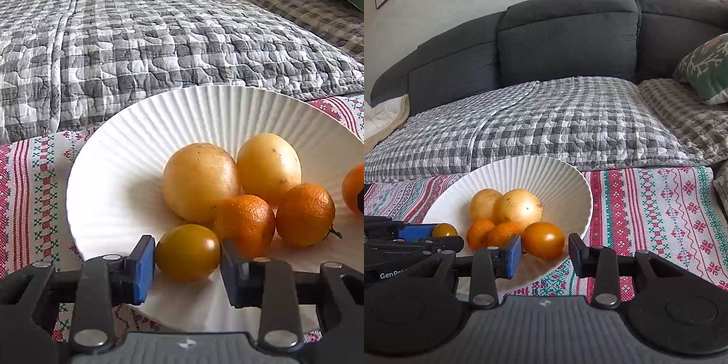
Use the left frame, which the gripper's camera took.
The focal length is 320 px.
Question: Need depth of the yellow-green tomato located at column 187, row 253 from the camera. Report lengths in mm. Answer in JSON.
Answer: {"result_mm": 143}

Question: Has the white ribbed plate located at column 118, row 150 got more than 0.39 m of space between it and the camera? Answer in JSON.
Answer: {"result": false}

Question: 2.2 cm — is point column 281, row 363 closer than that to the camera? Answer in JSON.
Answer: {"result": false}

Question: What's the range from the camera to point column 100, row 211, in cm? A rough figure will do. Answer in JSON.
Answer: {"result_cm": 19}

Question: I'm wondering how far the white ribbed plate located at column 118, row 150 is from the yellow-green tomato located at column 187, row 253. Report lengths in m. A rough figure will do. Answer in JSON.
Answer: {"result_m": 0.11}

